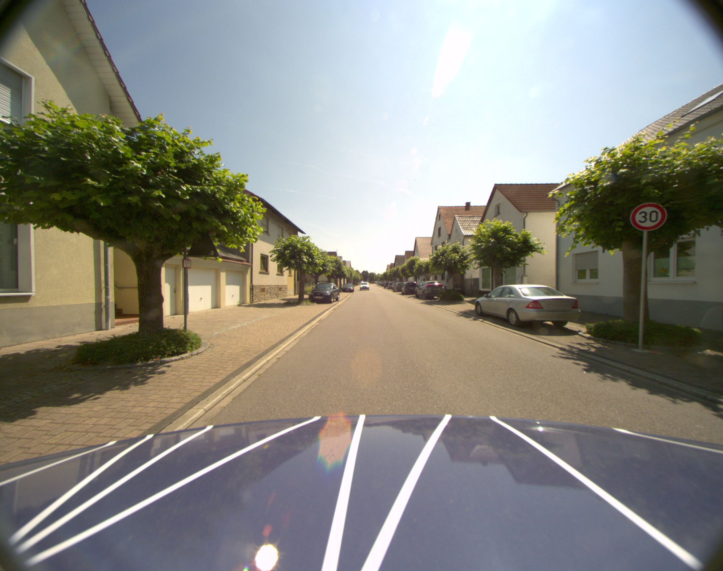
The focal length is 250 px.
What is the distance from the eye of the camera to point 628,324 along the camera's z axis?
21.5 feet

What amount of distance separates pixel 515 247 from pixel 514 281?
638 centimetres

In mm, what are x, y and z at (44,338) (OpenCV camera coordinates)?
(-7619, 1187, 6080)

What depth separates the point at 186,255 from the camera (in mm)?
5769

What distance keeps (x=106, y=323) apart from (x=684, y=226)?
1472 cm

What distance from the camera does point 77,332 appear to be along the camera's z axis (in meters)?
6.78

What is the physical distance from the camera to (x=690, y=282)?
26.7ft

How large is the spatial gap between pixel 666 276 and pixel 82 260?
18358mm

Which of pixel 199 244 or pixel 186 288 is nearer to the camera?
pixel 199 244

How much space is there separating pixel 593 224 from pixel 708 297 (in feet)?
15.0

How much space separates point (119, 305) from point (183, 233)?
23.1 ft

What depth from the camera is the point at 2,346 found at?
5.39m

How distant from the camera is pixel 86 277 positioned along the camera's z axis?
7016 millimetres

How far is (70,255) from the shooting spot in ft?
21.7

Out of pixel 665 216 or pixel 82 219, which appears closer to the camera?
pixel 82 219

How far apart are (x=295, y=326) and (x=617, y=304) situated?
519 inches

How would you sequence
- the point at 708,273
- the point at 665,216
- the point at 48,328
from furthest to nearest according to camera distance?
1. the point at 708,273
2. the point at 48,328
3. the point at 665,216

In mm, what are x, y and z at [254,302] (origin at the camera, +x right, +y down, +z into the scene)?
(-7561, 979, 17650)

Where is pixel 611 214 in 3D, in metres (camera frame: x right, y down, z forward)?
(5.84, -1.73, 5.98)

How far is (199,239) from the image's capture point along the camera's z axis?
5346 millimetres

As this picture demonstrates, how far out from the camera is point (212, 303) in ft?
44.3

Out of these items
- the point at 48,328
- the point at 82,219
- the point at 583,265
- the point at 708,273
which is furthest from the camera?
the point at 583,265

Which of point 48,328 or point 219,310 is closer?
point 48,328
